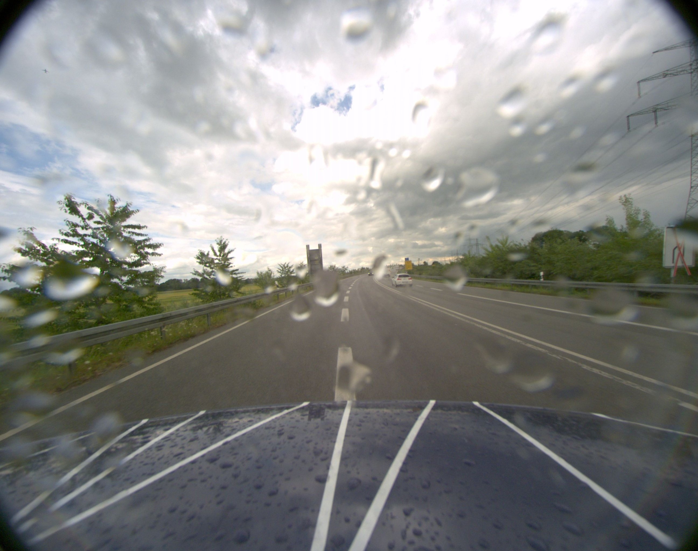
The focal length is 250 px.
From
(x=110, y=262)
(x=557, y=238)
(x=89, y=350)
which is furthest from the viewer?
(x=557, y=238)

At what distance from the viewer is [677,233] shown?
31.5ft

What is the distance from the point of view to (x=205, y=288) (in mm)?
19882

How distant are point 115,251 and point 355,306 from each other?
10.2 metres

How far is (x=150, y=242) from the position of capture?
35.6 feet

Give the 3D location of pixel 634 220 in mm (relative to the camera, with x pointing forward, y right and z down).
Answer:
(14405, 16707, -3393)

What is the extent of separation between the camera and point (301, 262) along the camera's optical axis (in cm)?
5006

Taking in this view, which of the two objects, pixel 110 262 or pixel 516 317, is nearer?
pixel 516 317

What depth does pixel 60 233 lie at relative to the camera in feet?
29.3

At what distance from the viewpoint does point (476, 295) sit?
53.3 ft

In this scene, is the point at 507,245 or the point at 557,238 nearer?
the point at 557,238

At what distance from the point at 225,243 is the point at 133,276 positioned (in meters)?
9.67

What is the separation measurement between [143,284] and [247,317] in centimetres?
551

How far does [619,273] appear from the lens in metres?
13.2

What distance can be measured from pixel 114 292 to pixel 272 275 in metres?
20.5

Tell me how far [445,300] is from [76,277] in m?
17.0

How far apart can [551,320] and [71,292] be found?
1882cm

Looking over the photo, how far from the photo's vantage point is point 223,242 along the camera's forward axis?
65.7 feet

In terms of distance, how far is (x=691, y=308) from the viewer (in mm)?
8588

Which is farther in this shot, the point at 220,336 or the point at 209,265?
the point at 209,265

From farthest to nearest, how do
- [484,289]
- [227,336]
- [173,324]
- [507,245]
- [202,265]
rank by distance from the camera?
[507,245], [484,289], [202,265], [227,336], [173,324]

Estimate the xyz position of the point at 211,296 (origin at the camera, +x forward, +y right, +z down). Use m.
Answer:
(19.86, -11.22, 1.47)

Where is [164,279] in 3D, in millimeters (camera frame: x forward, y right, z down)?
(12892, -9758, 57)
